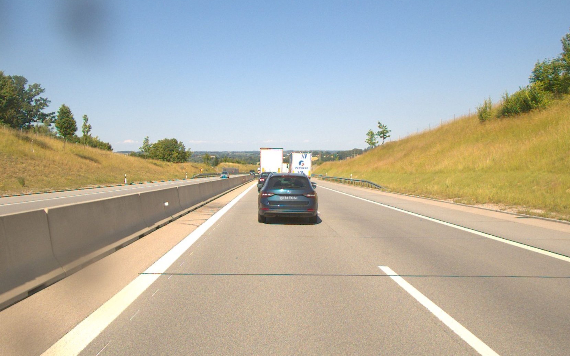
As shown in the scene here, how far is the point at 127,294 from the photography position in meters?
6.81

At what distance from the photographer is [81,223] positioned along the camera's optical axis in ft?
31.6

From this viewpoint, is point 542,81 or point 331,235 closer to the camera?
point 331,235

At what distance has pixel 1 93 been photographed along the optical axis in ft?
183

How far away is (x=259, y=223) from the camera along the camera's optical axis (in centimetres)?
1531

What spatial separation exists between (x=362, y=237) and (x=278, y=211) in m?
2.52

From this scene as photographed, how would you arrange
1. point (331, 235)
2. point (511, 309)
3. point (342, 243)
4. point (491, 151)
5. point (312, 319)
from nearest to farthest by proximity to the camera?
point (312, 319)
point (511, 309)
point (342, 243)
point (331, 235)
point (491, 151)

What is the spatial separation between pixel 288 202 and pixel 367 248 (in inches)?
153

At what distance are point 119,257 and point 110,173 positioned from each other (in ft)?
209

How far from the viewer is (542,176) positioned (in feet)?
86.8

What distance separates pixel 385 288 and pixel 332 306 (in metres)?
1.33

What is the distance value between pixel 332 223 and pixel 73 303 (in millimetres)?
10850

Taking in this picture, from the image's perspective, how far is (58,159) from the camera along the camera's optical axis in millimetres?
59288

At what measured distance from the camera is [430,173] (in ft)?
149

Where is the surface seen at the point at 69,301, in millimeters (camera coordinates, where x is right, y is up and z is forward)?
(-2560, -1394, 6621)

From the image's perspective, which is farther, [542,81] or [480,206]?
[542,81]

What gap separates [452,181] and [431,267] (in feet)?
95.5

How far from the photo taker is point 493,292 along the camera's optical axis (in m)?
7.21

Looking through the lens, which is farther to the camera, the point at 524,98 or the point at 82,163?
the point at 82,163

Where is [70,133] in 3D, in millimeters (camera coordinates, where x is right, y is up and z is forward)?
(-25884, 5071, 67119)

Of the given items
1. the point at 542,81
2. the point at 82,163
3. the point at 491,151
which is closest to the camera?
the point at 491,151

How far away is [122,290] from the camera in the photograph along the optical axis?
276 inches

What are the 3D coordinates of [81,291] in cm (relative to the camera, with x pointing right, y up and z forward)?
(-259, -138, 710)
